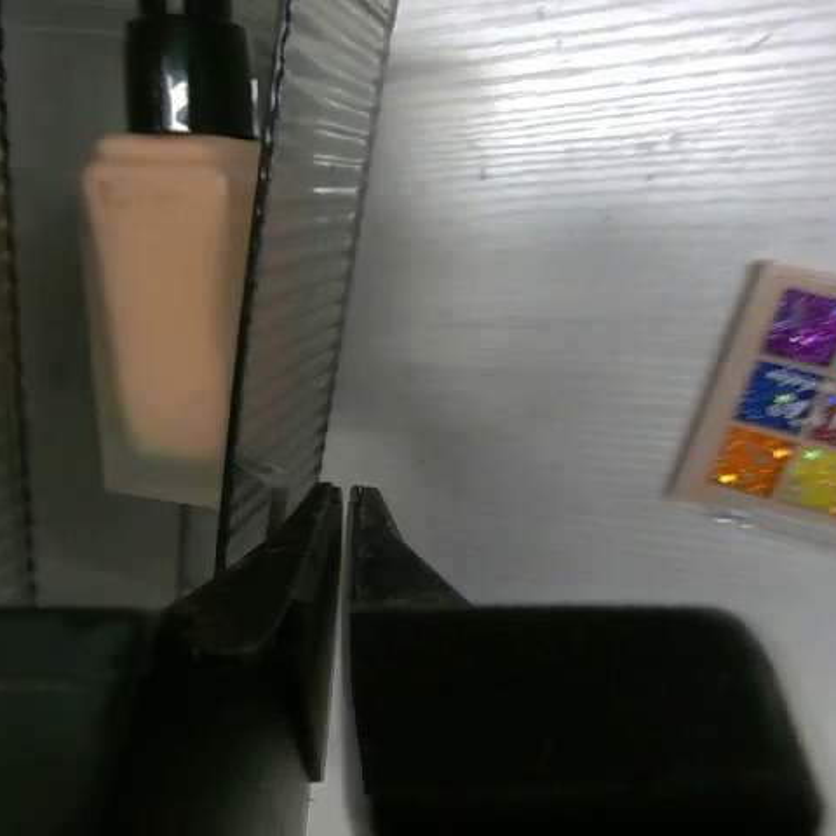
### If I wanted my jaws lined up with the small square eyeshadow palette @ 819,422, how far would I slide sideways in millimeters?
About 125 millimetres to the right, I think.

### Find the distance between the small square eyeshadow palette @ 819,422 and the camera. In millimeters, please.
I'd estimate 181 millimetres.

